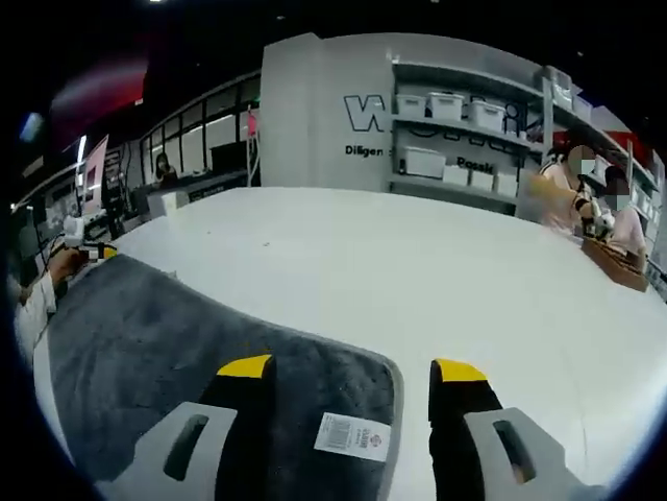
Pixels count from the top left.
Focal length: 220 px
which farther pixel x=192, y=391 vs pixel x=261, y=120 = pixel x=261, y=120
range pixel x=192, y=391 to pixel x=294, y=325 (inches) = 5
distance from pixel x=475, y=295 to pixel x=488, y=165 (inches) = 97
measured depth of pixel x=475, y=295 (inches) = 11
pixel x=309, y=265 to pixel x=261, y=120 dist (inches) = 114
